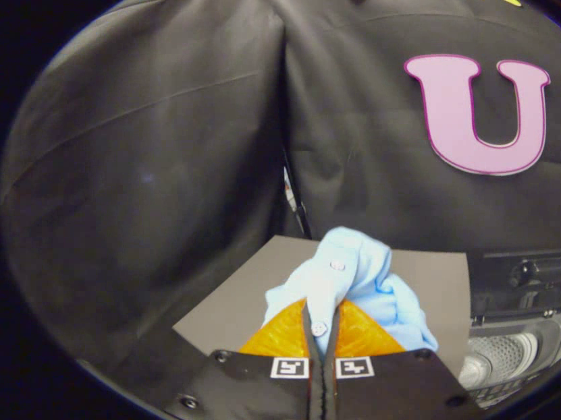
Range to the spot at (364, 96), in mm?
approx. 401 mm
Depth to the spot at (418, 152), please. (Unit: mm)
approx. 390 mm
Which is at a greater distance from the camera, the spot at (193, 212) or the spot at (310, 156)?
the spot at (310, 156)
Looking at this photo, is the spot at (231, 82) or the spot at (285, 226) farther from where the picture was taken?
the spot at (285, 226)
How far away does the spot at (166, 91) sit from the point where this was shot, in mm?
approx. 282 mm
